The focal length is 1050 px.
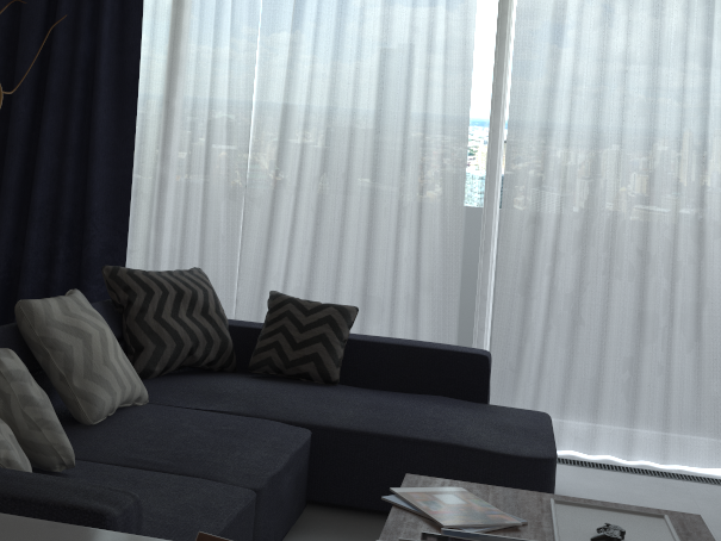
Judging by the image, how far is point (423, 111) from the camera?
5178 millimetres

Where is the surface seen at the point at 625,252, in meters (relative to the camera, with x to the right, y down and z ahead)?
(1.25, -0.10, 5.11)

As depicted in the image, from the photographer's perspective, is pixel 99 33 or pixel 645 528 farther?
pixel 99 33

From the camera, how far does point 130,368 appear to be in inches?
147

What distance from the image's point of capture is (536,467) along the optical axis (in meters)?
3.75

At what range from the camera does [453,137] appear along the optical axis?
17.1ft

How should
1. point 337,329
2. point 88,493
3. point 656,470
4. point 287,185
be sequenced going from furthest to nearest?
point 287,185
point 656,470
point 337,329
point 88,493

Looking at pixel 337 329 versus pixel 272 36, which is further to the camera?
pixel 272 36

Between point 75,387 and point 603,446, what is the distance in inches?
107

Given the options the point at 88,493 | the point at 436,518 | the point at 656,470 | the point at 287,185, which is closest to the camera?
the point at 88,493

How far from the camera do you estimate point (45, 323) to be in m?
3.41

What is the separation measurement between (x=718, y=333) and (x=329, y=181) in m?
1.95

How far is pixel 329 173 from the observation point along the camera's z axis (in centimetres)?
528

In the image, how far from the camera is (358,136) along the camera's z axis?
208 inches

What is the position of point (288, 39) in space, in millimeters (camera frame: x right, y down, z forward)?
(-366, -1185, 5327)

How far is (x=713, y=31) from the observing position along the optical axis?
4919mm

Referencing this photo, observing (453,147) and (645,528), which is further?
(453,147)

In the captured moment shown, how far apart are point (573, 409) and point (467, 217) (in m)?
1.03

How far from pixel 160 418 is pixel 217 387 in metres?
0.57

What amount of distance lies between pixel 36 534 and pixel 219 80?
176 inches

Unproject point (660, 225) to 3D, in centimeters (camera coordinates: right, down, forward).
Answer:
(141, -22, 507)

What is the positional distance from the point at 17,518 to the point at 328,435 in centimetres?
275

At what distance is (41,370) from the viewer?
11.8ft
